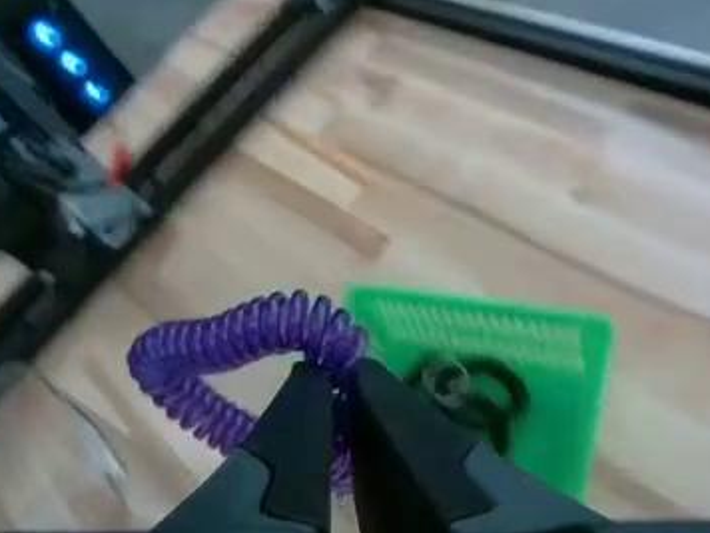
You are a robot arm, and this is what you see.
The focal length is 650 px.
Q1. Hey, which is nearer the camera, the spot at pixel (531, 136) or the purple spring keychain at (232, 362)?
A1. the purple spring keychain at (232, 362)

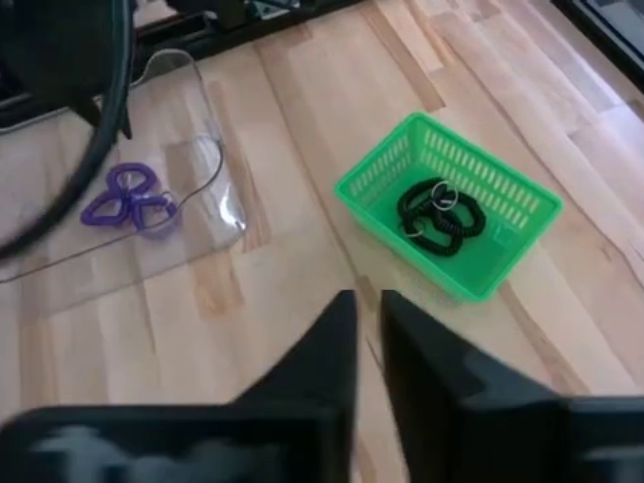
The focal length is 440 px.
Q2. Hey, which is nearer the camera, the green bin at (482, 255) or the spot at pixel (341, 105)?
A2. the green bin at (482, 255)

